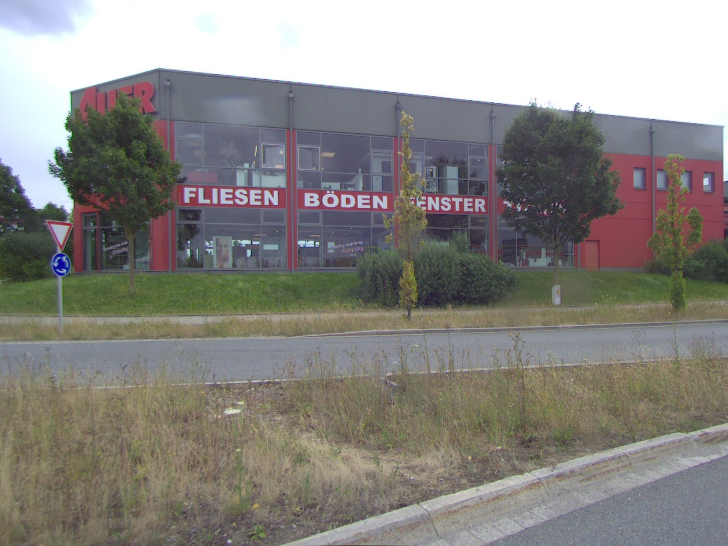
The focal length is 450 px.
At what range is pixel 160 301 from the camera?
17.2 m

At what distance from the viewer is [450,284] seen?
761 inches

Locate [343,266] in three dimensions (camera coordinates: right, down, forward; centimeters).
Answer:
(-124, -34, 2720)

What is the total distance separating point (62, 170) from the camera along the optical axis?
55.8 feet

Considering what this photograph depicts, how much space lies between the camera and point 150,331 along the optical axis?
434 inches

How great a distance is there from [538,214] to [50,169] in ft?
76.5

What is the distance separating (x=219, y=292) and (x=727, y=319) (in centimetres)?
1849

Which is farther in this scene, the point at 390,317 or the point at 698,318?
the point at 698,318

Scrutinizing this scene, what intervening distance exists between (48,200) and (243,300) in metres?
36.0

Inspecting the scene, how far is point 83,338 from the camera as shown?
392 inches

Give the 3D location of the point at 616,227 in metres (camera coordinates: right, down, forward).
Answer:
(18.49, -3.19, 32.86)

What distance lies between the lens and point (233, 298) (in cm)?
1799

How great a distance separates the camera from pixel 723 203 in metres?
36.2

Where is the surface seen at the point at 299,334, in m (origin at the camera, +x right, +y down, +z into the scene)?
(-1.55, 1.43, 10.81)

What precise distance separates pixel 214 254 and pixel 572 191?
19877mm

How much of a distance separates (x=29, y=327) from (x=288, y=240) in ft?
52.1

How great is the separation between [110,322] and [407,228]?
8750 millimetres

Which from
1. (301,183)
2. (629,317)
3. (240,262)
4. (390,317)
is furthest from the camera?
(301,183)

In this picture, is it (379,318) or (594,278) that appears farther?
(594,278)

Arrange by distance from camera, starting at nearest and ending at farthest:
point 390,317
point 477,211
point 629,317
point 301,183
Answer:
point 390,317 < point 629,317 < point 301,183 < point 477,211

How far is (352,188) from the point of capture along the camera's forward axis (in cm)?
2732

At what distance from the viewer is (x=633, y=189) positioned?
33218mm

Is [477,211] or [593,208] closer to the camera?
[593,208]
